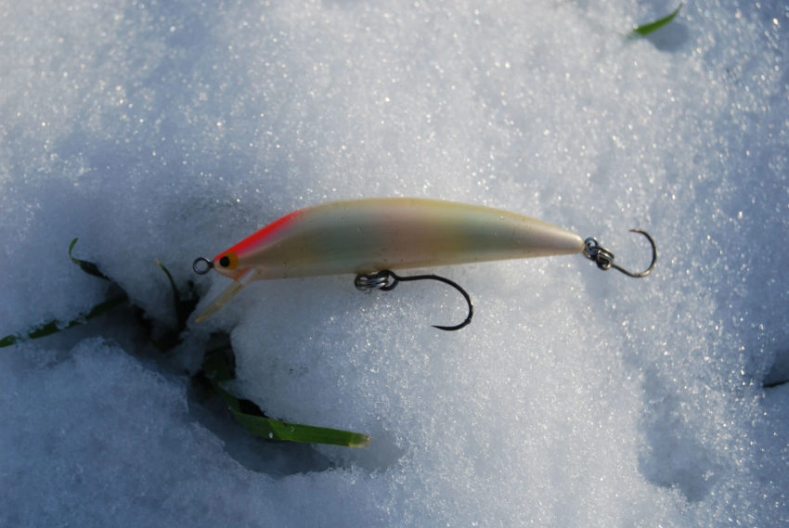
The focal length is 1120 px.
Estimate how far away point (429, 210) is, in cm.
21.6
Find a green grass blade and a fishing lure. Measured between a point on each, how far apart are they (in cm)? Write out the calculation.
Green grass blade: at (266, 423), depth ≈ 22.3 cm
Fishing lure: at (393, 246), depth ≈ 21.6 cm
Difference in the image plane ≈ 4.3 cm
Depth difference = 22.3 − 21.6 = 0.7 cm
Distance = √(difference in the image plane² + depth difference²) = √(4.3² + 0.7²) = 4.4 cm
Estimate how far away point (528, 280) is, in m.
0.234
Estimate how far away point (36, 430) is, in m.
0.223
